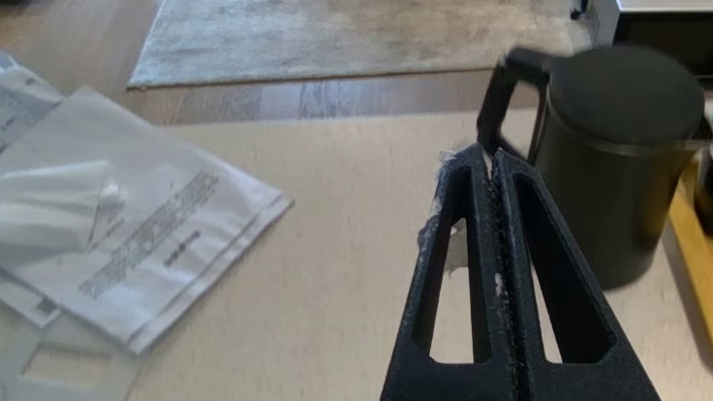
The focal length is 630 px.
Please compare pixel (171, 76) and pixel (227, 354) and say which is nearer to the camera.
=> Looking at pixel (171, 76) and pixel (227, 354), what sits nearer the lens is pixel (227, 354).
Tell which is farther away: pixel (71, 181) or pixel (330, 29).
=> Of pixel (71, 181) and pixel (330, 29), the one with the larger depth is pixel (330, 29).
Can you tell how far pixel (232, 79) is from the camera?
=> The z-distance from the camera to pixel (232, 79) is 2.23 m.
